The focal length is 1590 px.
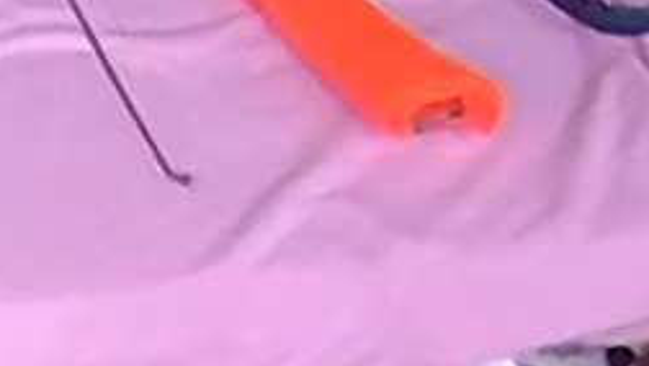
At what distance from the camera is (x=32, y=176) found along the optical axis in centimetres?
46.5

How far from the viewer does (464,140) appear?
50.0cm

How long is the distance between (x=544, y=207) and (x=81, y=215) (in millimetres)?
141

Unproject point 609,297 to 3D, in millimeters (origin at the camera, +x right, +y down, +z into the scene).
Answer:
(86, 35, 491)

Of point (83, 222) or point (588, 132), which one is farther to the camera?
point (588, 132)

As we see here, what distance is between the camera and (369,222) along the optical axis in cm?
46.9

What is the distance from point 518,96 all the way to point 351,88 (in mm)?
53

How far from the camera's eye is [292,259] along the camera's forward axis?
0.461 m

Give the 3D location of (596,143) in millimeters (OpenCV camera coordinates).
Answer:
(85, -13, 510)

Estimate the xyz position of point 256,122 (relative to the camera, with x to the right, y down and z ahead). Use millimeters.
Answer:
(-21, -19, 488)

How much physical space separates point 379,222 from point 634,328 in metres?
0.091

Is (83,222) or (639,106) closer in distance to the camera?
(83,222)

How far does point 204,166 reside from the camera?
47.5 centimetres

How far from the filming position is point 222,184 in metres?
0.472

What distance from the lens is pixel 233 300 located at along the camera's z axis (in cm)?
45.6

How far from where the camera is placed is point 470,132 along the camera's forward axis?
49.6 centimetres

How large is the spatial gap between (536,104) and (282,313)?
0.114m

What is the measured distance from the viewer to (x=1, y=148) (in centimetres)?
47.3

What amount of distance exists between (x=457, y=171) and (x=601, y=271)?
2.09 inches
